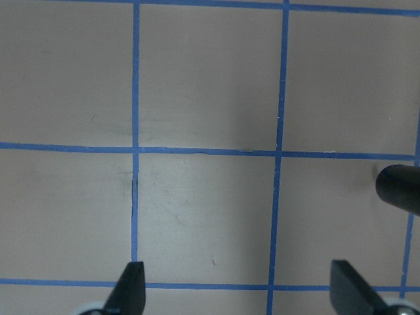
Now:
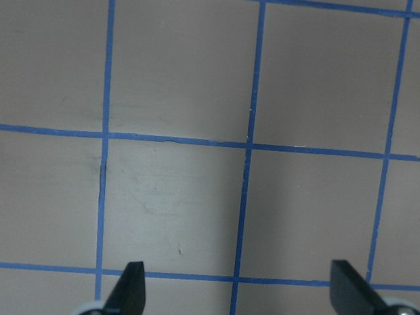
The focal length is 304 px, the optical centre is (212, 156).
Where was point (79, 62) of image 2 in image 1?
[107, 80]
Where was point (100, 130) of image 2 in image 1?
[131, 146]
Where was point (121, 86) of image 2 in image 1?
[149, 101]
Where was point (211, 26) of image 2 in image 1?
[236, 37]
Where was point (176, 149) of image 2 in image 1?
[205, 161]
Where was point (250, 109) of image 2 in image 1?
[278, 117]
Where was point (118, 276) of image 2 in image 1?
[153, 289]
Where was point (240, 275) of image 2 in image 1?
[275, 283]
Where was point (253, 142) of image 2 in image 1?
[282, 149]
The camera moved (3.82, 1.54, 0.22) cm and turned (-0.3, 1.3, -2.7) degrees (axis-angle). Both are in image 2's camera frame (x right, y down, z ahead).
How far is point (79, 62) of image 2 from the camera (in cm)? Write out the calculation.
Match in image 1: (107, 80)
Lens distortion: small
With the camera's turn undone = (107, 80) rotated by (0.3, -1.3, 2.7) degrees = (103, 73)
Parallax in x = 103 - 79 = 24 px
Pixels from centre = 103 - 212 = -109 px
Depth = (focal length · move right - pixels from centre · move ahead) / parallax = (304 · 3.82 - (-109) · 0.22) / 24 = (1161.28 - (-23.98)) / 24 = 1185.26 / 24 = 49.4 cm
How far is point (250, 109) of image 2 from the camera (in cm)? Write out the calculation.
Match in image 1: (278, 117)
Lens distortion: small
With the camera's turn undone = (278, 117) rotated by (0.3, -1.3, 2.7) degrees = (273, 119)
Parallax in x = 273 - 250 = 23 px
Pixels from centre = 273 - 212 = 61 px
Depth = (focal length · move right - pixels from centre · move ahead) / parallax = (304 · 3.82 - 61 · 0.22) / 23 = (1161.28 - 13.42) / 23 = 1147.86 / 23 = 49.9 cm
